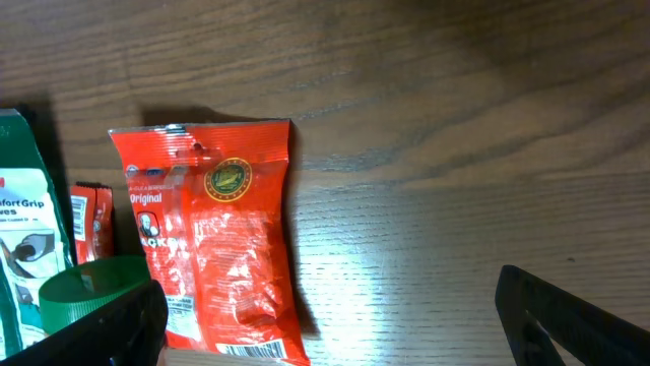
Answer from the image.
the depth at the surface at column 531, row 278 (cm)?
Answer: 8.2
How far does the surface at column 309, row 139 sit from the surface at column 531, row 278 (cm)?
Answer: 14.1
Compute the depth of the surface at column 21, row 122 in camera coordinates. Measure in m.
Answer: 0.225
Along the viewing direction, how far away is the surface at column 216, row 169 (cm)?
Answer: 19.5
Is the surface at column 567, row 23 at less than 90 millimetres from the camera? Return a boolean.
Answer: False
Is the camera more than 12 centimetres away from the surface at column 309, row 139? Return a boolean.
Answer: True
